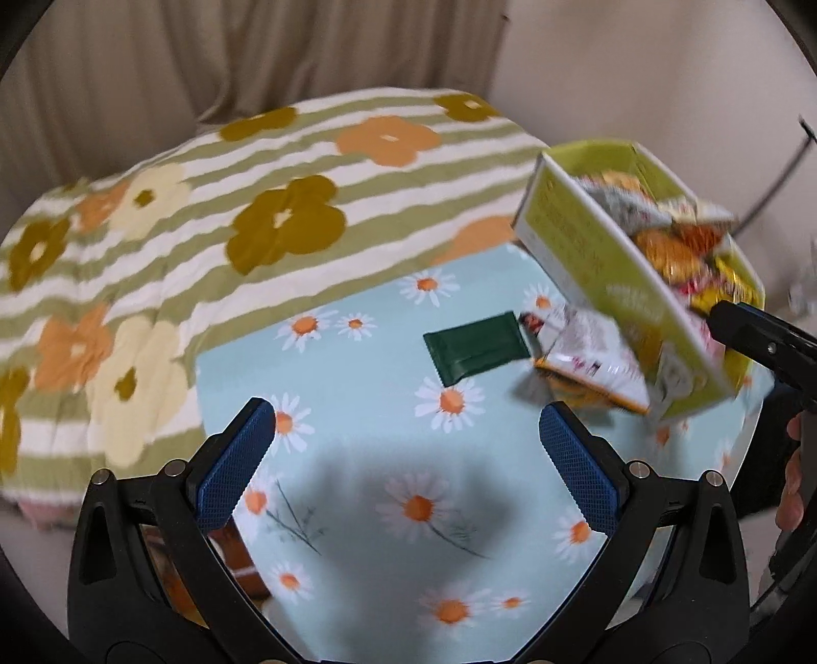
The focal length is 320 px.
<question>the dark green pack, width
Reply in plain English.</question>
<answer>I'd estimate 4.7 cm.</answer>
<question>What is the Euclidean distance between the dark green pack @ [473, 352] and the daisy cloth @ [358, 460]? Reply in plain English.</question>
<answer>13.5 cm or so.</answer>
